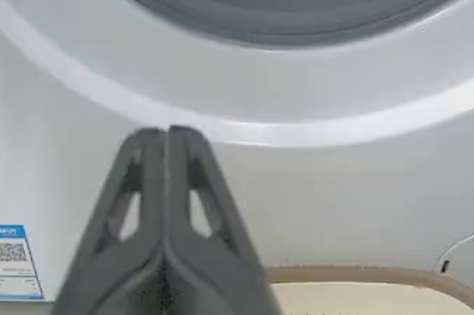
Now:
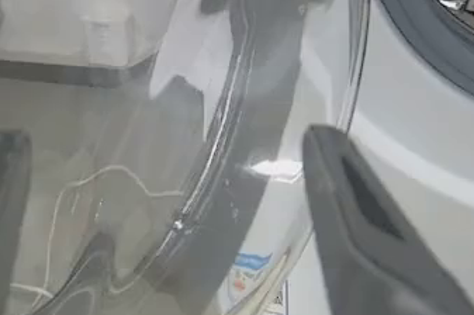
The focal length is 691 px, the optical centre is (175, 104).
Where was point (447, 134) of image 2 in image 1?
[158, 64]
